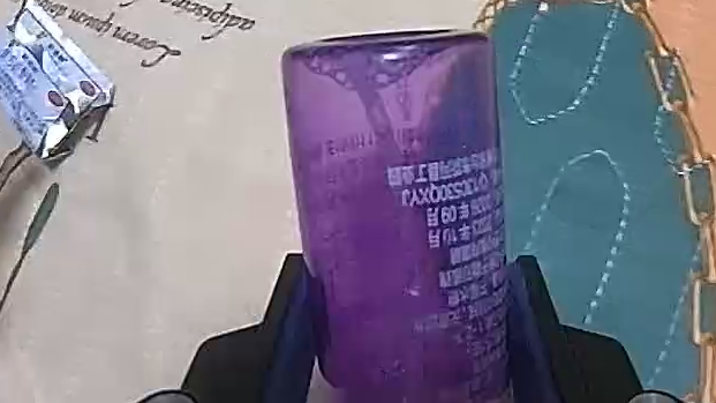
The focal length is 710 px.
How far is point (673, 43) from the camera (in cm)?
17.3
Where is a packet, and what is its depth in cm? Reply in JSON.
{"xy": [39, 87], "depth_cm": 19.1}
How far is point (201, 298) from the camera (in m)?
0.17
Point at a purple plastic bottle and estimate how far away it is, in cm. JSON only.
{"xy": [405, 230], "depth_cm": 9.8}
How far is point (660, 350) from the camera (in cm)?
14.5
